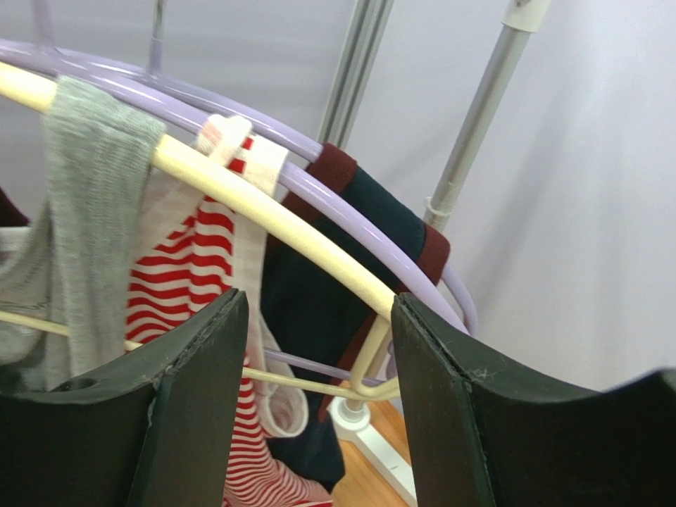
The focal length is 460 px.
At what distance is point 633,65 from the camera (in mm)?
399

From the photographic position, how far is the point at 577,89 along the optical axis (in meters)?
0.43

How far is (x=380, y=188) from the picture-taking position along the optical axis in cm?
20.6

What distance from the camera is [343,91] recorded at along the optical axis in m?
0.61

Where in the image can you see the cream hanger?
[277, 227]

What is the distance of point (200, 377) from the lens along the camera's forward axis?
93mm

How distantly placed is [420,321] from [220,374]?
0.168 feet

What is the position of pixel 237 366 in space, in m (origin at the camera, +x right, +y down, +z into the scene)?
(-0.029, 0.033, 0.131)

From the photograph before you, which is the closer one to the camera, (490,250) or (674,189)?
(674,189)

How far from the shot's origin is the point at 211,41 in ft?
1.56

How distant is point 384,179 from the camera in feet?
2.05

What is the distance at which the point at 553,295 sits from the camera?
0.49 metres

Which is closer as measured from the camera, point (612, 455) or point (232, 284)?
point (612, 455)

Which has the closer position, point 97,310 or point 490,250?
point 97,310

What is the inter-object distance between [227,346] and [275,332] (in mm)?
112

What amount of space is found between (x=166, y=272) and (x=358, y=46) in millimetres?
496

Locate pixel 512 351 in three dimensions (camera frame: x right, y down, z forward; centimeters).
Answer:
(20.3, 11.4, 53.4)

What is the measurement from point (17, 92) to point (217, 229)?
0.08 metres
